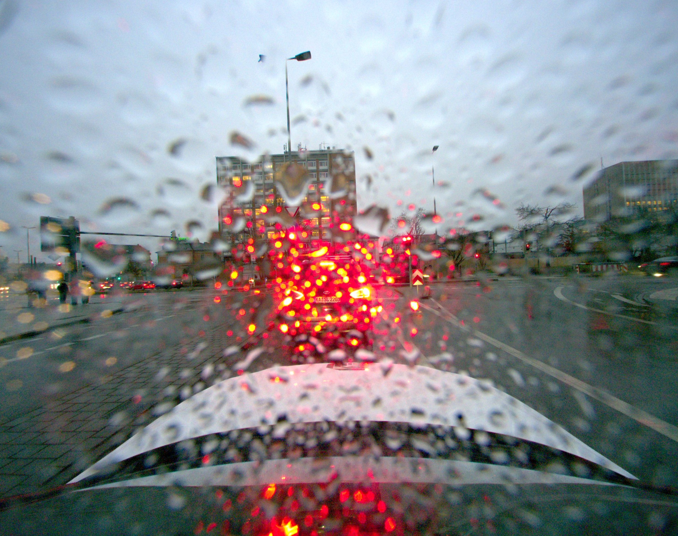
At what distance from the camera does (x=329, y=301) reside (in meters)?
4.80

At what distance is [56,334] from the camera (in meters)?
7.34

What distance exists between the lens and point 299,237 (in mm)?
12891

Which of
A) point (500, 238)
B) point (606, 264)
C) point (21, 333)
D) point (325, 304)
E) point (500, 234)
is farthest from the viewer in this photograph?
point (500, 238)

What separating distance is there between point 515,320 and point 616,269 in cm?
2417

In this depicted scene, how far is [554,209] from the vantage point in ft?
148

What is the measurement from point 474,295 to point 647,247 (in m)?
71.0

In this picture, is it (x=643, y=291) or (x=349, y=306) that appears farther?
(x=643, y=291)

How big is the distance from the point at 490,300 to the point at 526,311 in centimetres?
294

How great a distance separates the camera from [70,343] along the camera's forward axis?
6.00 meters

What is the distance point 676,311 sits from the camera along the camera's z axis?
7.51 meters

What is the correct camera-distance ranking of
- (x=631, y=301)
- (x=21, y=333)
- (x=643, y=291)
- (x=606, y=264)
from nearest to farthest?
(x=21, y=333) < (x=631, y=301) < (x=643, y=291) < (x=606, y=264)

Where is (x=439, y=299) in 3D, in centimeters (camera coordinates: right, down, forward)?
(456, 153, 1214)

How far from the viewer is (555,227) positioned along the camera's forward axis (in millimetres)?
40519

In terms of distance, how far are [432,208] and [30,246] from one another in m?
78.8

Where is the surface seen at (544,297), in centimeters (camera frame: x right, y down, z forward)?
(860, 130, 1084)

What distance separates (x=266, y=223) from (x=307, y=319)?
351 inches

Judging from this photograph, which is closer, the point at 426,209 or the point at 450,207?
the point at 450,207

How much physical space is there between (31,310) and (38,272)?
180ft

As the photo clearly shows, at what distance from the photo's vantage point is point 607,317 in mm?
6973

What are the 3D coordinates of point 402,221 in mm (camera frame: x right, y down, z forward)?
(2899, -2201, 12479)

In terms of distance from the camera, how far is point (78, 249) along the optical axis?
1858 cm

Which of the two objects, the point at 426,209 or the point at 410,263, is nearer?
the point at 410,263
